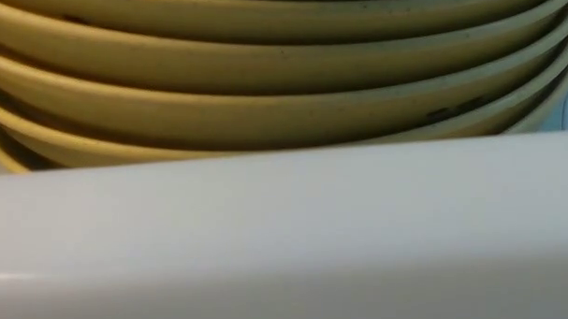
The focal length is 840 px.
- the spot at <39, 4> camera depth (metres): 0.20
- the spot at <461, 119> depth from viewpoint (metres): 0.22
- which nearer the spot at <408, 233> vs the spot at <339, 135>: spot at <408, 233>
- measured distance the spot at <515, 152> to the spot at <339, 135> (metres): 0.10
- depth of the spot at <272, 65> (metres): 0.20
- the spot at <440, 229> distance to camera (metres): 0.10
